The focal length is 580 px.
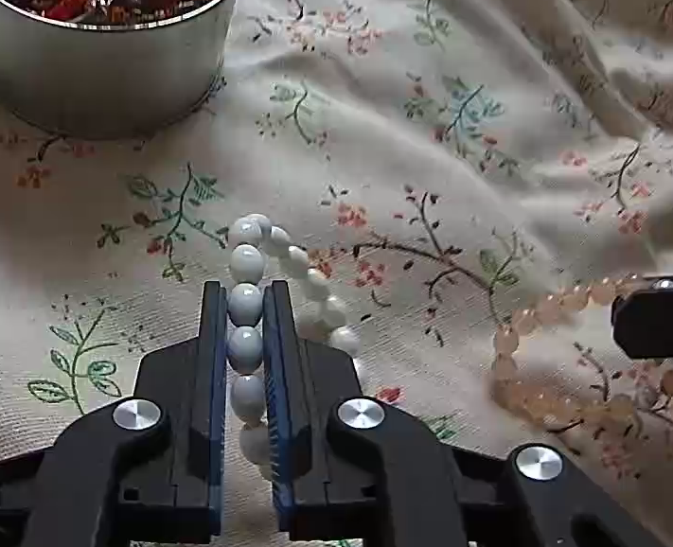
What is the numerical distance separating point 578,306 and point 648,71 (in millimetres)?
180

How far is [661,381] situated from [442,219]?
9.7 centimetres

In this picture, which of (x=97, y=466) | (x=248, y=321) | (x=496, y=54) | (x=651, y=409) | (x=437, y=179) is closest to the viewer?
(x=97, y=466)

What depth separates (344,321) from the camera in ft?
0.55

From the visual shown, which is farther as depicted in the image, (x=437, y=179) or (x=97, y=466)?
(x=437, y=179)

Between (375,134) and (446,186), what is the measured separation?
33mm

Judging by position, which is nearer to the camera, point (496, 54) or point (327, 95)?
point (327, 95)

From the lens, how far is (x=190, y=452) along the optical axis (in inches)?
3.19

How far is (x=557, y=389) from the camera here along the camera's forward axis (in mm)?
172

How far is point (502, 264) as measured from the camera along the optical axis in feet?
0.64

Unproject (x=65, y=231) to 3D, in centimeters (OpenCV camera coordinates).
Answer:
(-8.1, -1.1, 16.2)

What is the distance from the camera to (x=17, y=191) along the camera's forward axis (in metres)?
0.16

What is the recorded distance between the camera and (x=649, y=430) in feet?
0.55

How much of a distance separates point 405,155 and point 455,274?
0.05 metres

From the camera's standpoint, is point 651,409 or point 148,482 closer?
point 148,482

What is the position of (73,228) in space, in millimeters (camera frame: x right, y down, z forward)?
(-79, -12, 163)

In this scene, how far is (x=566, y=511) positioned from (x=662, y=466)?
12.6 centimetres

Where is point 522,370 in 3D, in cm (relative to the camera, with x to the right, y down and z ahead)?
(5.9, 3.2, 17.6)

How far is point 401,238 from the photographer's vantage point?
0.19 meters

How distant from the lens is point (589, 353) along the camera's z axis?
177 mm

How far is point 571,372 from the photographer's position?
6.82 inches

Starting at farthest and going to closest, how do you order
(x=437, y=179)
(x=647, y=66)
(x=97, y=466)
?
1. (x=647, y=66)
2. (x=437, y=179)
3. (x=97, y=466)

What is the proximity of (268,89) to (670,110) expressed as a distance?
0.23 m
